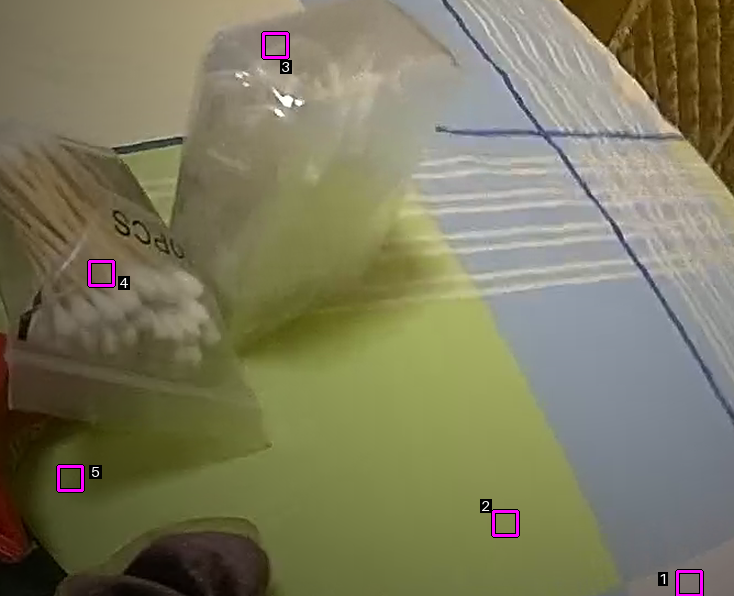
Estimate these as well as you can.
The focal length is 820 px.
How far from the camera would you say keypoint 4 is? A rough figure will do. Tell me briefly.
I'd estimate 17 cm.
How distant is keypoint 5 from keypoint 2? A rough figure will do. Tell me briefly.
Around 11 cm.
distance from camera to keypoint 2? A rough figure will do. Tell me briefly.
I'd estimate 20 cm.
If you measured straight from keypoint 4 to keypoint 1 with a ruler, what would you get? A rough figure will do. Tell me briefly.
I'd say 18 cm.
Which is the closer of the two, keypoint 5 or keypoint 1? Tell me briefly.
Keypoint 5 sits closer.
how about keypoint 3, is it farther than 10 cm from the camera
Yes.
